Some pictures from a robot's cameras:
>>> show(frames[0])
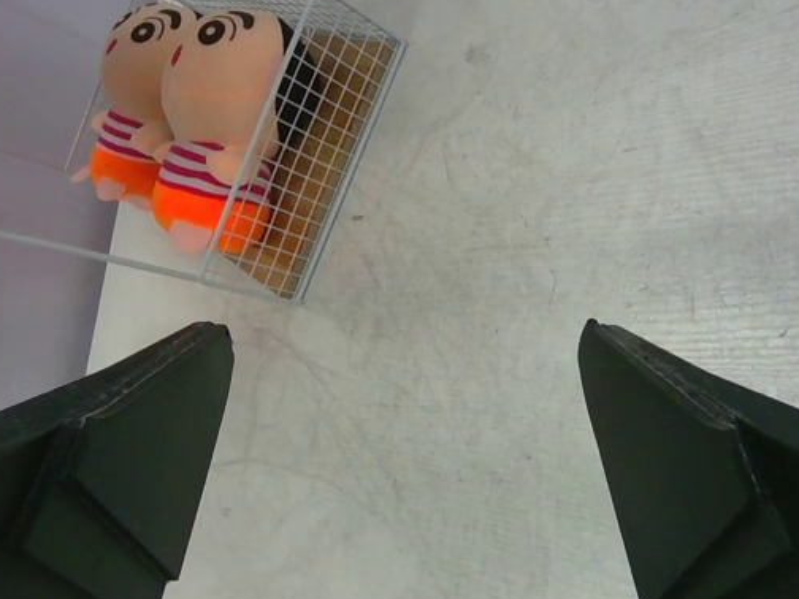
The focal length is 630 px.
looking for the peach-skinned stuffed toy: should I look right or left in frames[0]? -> left
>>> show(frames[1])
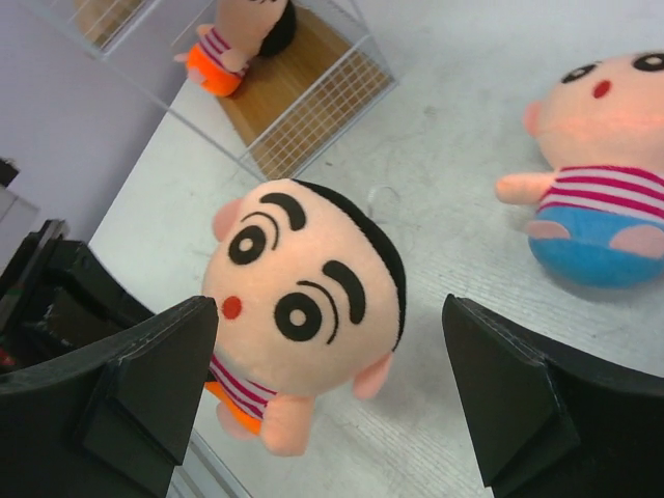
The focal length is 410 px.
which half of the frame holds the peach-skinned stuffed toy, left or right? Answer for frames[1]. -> right
